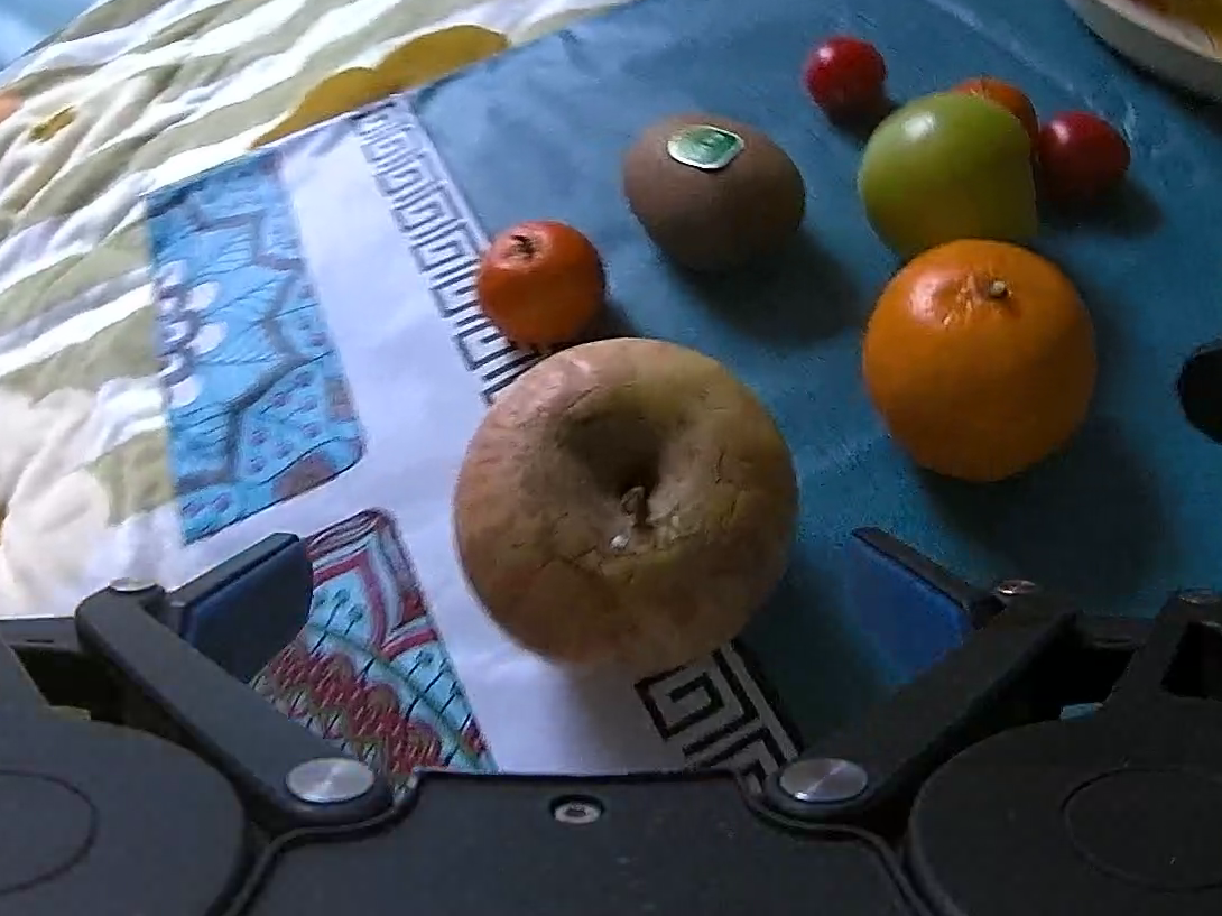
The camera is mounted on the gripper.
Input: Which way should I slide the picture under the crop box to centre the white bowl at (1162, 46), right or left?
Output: Left.
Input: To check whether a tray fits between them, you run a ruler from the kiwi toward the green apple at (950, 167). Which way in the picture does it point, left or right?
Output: Right.
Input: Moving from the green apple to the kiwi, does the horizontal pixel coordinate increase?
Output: No.
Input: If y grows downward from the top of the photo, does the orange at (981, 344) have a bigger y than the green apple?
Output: Yes.
